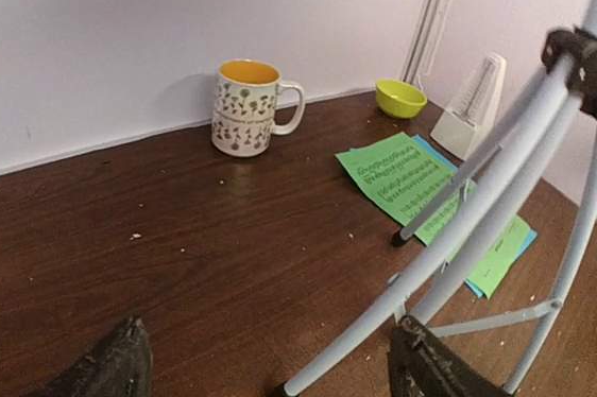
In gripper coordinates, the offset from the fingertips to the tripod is 126mm right, 39mm up and 71mm forward.
